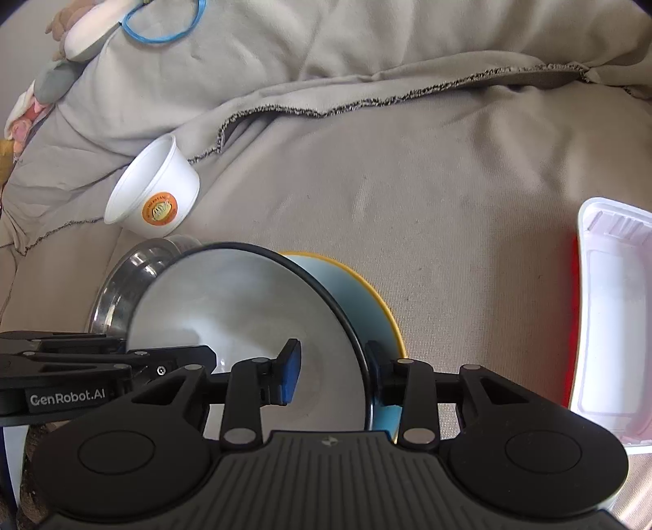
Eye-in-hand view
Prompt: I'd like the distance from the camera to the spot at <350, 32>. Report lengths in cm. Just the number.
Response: 30.9

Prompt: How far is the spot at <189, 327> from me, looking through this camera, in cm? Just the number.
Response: 15.2

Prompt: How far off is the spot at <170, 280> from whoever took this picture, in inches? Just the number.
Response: 5.4

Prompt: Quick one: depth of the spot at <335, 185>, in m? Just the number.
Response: 0.281

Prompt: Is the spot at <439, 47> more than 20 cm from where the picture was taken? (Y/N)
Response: Y

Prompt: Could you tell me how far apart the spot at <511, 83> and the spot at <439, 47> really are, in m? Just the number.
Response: 0.120

